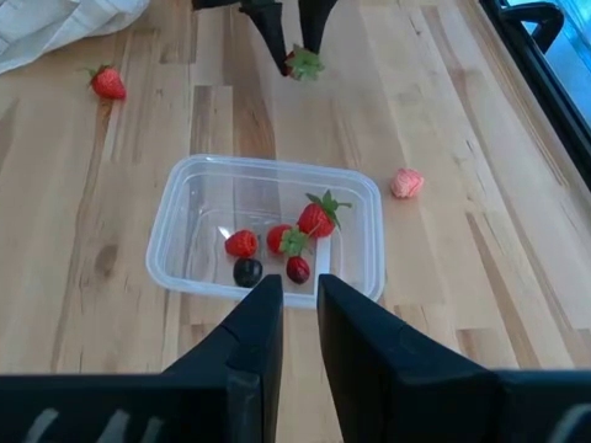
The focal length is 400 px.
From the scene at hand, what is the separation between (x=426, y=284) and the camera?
0.350 m

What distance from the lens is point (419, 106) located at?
0.471m

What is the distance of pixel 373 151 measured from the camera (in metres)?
0.425

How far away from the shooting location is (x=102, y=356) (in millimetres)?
285

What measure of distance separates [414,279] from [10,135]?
0.419 meters

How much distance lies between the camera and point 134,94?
17.08 inches

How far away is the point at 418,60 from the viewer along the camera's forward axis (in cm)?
51.6

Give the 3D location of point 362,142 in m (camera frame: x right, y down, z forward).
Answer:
(0.070, -0.085, 0.431)

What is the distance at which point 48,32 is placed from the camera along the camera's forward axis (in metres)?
0.423

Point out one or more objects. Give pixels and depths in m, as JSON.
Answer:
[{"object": "tupperware", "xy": [262, 236], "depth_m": 0.355}]

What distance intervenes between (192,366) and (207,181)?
0.322 m

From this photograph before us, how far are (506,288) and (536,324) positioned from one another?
35mm

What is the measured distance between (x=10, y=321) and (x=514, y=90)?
1.910 ft

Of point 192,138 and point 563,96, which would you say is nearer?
point 192,138

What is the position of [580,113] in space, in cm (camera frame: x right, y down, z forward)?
(31.5, -12.0, 46.3)

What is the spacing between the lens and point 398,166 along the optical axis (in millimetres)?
418

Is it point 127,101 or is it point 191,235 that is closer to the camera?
point 191,235
